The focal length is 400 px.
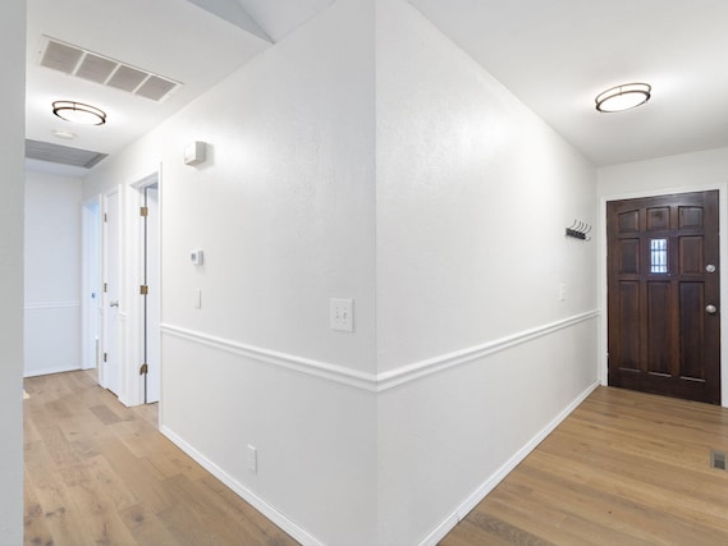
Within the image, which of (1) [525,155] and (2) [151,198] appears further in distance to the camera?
(2) [151,198]

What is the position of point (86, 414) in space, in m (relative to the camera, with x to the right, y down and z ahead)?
(-2.44, 1.25, 3.62)

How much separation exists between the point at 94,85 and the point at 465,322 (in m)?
2.70

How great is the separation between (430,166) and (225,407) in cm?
183

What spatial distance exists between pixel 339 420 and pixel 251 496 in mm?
928

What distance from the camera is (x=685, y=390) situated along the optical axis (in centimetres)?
384

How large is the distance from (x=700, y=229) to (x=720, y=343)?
1098mm

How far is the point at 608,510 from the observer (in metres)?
2.10

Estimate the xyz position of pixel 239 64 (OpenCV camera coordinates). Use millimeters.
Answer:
(-703, -1185, 2305)

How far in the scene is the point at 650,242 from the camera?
4.04 metres

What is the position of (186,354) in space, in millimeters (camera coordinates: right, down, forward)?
(-1243, 574, 2857)

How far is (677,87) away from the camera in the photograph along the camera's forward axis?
8.26ft

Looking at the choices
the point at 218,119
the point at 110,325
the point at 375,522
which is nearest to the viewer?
the point at 375,522

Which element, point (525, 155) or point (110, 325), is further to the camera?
point (110, 325)

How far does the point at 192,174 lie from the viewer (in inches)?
110

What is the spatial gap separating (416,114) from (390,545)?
72.6 inches

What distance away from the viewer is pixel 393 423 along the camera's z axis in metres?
1.67

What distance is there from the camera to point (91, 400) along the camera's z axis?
4.01 m

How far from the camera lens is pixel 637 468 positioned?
2.53m

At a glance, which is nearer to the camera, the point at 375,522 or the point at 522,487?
the point at 375,522

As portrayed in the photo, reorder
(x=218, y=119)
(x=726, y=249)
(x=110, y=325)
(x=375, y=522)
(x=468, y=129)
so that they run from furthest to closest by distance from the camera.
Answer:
(x=110, y=325) → (x=726, y=249) → (x=218, y=119) → (x=468, y=129) → (x=375, y=522)

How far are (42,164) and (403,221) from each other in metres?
4.90

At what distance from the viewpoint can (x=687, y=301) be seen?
385 cm
